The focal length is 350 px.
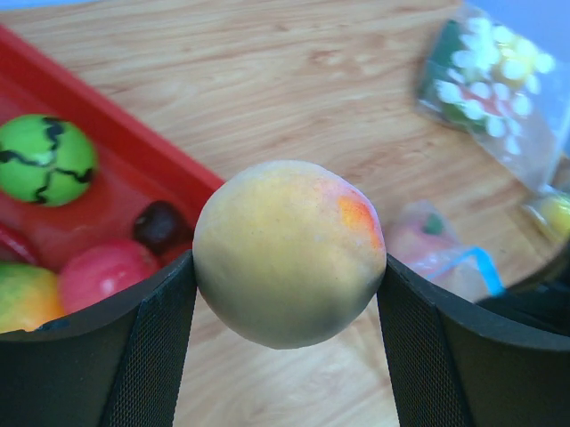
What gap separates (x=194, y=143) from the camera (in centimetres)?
41.6

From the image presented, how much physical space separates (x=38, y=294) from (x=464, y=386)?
1.018ft

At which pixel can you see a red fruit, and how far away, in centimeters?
[108,271], 27.6 centimeters

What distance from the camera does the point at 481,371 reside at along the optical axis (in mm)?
66

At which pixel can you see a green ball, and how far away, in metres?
(44, 160), 0.283 metres

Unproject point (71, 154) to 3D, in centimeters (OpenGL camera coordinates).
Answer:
(-19.0, 5.4, -29.9)

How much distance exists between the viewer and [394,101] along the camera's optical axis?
20.68 inches

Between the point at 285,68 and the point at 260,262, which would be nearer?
the point at 260,262

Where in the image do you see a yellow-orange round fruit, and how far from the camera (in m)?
[290,254], 0.111 m

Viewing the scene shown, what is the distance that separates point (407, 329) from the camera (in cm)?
10.7

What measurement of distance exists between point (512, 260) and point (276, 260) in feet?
1.63

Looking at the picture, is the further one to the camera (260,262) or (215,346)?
(215,346)

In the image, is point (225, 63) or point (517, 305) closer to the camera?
point (517, 305)

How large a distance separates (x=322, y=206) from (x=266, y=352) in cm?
29.0

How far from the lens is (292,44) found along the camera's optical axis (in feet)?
1.67

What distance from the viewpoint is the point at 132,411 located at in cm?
8.3

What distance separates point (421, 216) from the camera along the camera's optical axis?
40.8cm

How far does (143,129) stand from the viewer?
32.2 cm

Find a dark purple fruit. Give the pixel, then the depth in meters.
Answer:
[160, 224], 0.329 meters

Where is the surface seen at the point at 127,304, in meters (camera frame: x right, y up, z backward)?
(-0.042, -0.023, -0.089)
